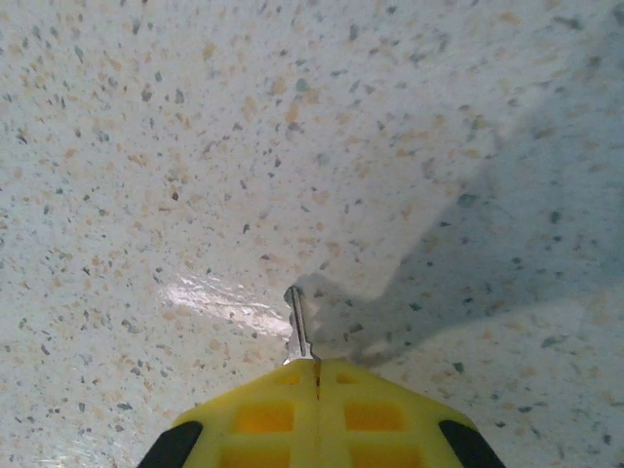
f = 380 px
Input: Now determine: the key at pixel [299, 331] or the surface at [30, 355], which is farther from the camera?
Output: The surface at [30, 355].
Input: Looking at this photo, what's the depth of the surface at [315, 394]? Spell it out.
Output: Seven centimetres.
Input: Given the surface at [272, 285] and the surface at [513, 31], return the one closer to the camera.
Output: The surface at [513, 31].
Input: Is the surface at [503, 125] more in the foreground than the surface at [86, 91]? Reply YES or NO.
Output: YES.
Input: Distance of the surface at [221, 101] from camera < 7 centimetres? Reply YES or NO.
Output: NO.
